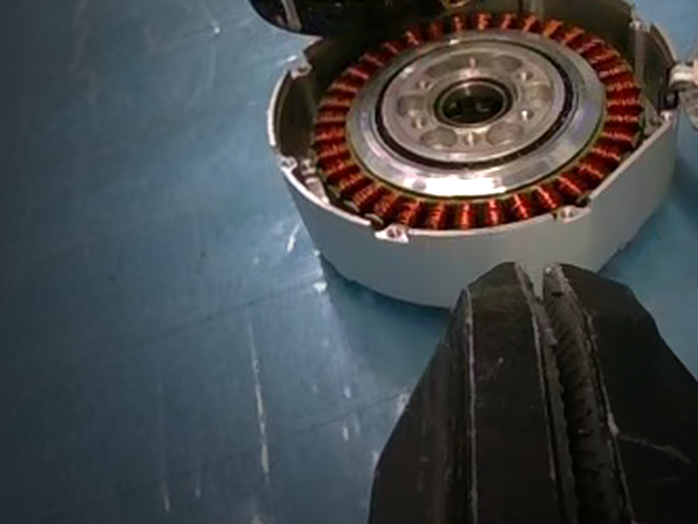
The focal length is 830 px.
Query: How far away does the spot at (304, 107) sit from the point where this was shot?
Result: ~8.0 in.
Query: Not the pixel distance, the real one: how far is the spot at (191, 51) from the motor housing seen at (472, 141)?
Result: ~5.2 in.
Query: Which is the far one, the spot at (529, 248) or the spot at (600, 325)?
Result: The spot at (529, 248).
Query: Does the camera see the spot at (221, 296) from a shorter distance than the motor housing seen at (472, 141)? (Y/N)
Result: N.
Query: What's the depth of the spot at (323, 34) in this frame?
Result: ~7.7 in.
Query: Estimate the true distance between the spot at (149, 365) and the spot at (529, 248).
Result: ~3.7 in.
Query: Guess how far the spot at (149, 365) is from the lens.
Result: ~8.0 in.
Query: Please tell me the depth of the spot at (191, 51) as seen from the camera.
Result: ~11.0 in.
